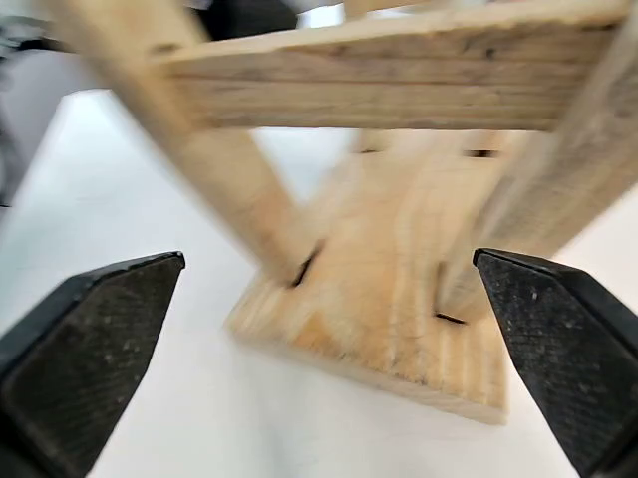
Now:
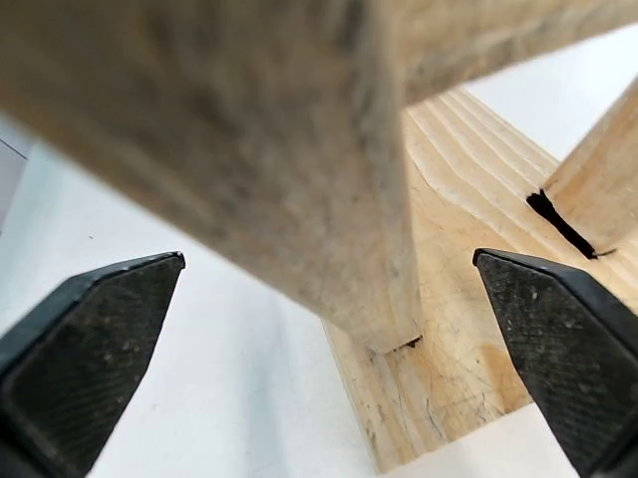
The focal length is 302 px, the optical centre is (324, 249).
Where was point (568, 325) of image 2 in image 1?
on the gripper
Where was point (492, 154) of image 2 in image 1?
hidden
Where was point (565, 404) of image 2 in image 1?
on the gripper
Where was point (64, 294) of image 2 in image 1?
on the gripper
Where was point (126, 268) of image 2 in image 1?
on the gripper
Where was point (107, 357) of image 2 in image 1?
on the gripper
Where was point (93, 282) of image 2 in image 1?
on the gripper
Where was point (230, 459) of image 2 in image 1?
out of view
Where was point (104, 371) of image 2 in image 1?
on the gripper
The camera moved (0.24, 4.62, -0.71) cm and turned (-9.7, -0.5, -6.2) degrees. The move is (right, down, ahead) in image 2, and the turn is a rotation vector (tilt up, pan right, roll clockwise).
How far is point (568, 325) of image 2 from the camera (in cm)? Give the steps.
In image 1: it moves with the camera, so can't triangulate
Depth by eye ≈ 6.2 cm
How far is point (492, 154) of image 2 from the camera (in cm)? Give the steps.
In image 1: hidden, so can't triangulate
Depth by eye ≈ 18.5 cm
